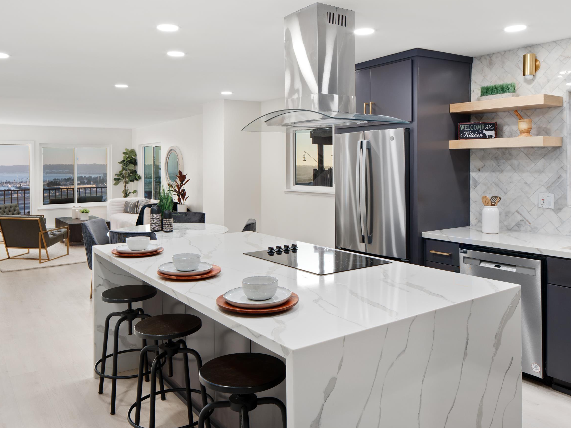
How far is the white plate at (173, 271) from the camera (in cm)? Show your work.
Endpoints: (158, 269), (212, 268)
Physical span ≈ 26.2 cm
Apparent span = √((212 − 158)² + (269 − 268)²) = 54 px
Focal length ≈ 460 px
Depth = focal length × physical span ÷ apparent span = 460 × 26.2 ÷ 54 = 223.2 cm
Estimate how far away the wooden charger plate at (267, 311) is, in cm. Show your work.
Endpoints: (216, 304), (298, 301)
Physical span ≈ 29.0 cm
Apparent span = √((298 − 216)² + (304 − 301)²) = 82 px
Depth = focal length × physical span ÷ apparent span = 460 × 29.0 ÷ 82 = 162.7 cm
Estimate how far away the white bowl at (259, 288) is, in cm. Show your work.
Endpoints: (242, 286), (277, 286)
Physical span ≈ 12.9 cm
Apparent span = 277 − 242 = 35 px
Depth = focal length × physical span ÷ apparent span = 460 × 12.9 ÷ 35 = 169.5 cm
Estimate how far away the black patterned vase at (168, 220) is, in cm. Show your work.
Endpoints: (167, 210), (167, 232)
Physical span ≈ 21.3 cm
Apparent span = 232 − 210 = 22 px
Depth = focal length × physical span ÷ apparent span = 460 × 21.3 ÷ 22 = 445.4 cm
